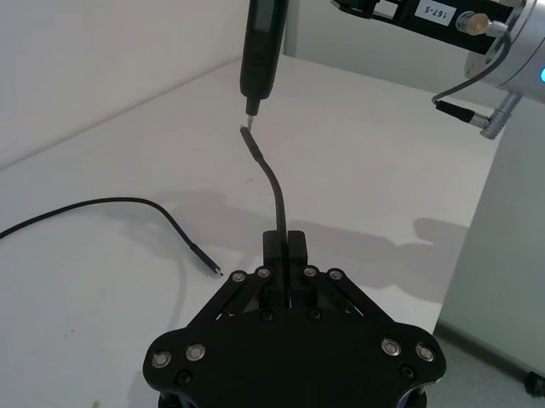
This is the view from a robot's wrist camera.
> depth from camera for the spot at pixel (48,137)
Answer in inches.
Depth: 17.8 inches.
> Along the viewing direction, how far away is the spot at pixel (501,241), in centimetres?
It's about 77.9 centimetres away.
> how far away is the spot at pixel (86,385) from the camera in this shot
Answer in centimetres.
Somewhere near 23.7 centimetres.
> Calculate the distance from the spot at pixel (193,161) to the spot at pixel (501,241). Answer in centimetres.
It comes to 73.7 centimetres.
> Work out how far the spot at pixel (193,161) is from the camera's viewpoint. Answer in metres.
It's about 0.456 metres away.
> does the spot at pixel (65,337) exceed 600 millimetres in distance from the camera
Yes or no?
no
